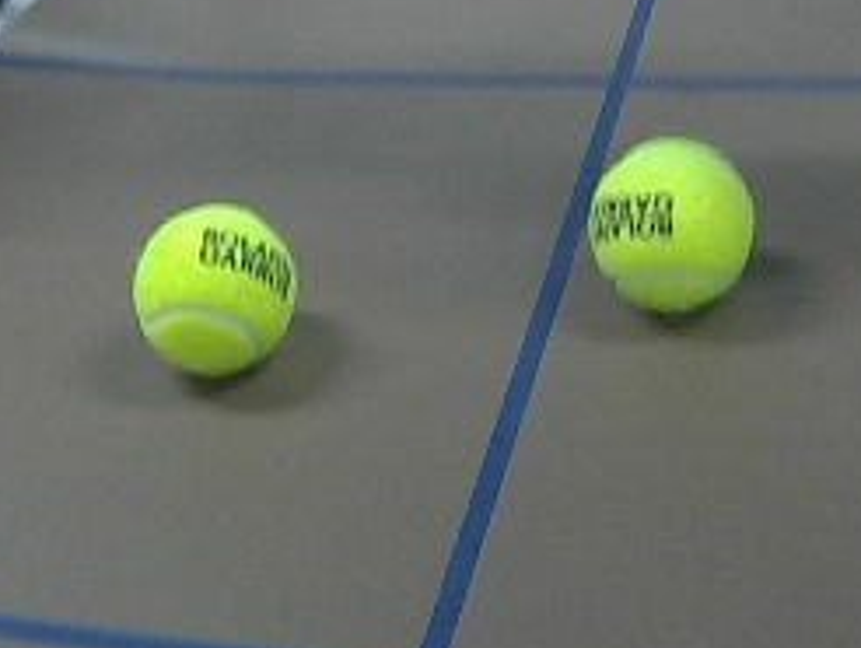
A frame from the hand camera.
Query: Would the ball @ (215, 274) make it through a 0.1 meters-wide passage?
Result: Yes.
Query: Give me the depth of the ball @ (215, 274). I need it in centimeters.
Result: Roughly 66.0 centimeters.
